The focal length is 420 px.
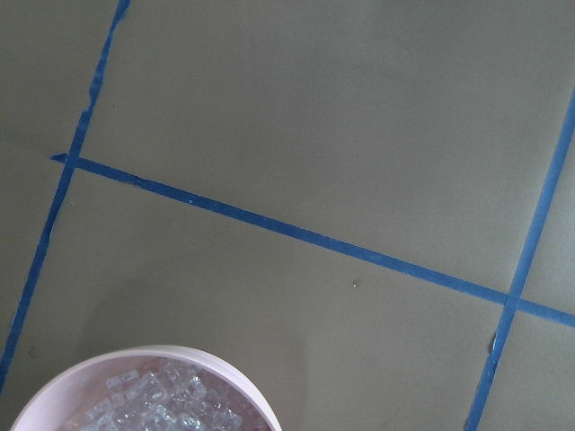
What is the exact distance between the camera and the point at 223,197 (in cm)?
36.3

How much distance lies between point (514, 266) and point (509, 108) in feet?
0.443

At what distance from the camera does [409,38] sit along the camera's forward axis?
359 millimetres

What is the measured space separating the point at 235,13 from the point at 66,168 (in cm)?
20.3

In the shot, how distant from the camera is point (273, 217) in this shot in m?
0.362

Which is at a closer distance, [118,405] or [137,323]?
[118,405]

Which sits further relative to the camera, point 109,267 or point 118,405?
point 109,267

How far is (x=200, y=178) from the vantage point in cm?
36.4

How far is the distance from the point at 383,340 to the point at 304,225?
0.392ft

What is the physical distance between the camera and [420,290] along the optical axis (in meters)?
0.356

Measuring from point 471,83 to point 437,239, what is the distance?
137 mm

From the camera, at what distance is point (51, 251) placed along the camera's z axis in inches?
14.51

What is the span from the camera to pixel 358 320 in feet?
1.173

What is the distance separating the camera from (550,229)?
35.3 cm

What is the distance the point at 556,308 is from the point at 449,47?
9.50 inches

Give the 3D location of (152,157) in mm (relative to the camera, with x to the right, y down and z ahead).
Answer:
(-120, -50, 366)

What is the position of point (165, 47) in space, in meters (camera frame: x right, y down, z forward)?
(-0.109, -0.148, 0.367)

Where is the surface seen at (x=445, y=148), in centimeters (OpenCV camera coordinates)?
(13.4, -5.6, 35.6)

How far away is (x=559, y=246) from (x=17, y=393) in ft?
1.607

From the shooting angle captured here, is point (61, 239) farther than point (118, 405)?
Yes

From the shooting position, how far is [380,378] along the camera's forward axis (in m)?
0.356
